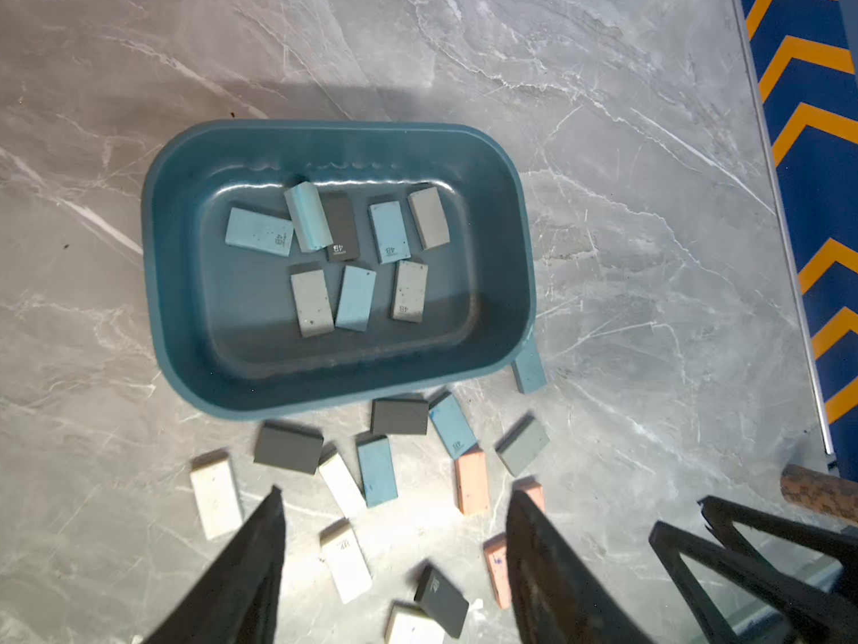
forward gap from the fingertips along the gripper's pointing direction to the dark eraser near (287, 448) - 14cm
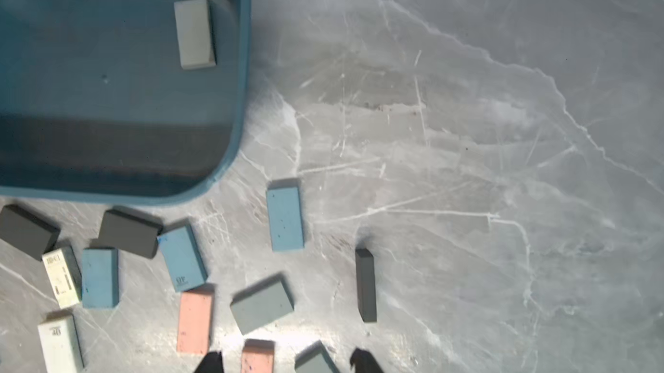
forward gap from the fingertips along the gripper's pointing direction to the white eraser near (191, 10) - 20cm
